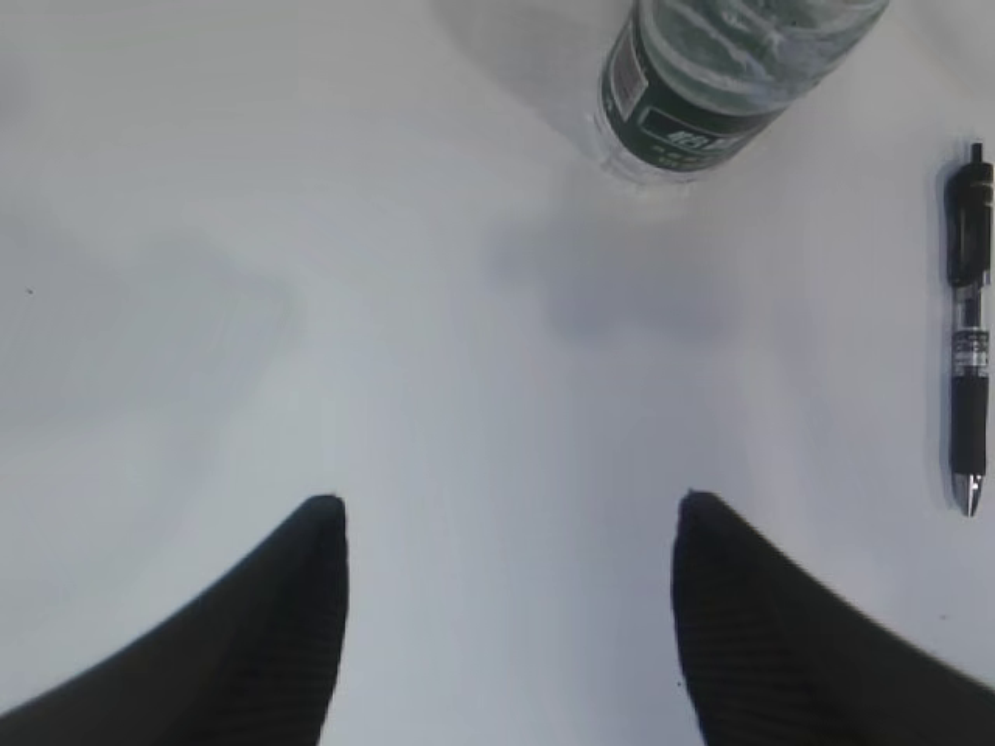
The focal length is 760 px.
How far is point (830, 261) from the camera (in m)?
0.291
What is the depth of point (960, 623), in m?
0.286
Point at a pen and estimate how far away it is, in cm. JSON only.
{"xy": [967, 333], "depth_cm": 29.1}
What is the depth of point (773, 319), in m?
0.288
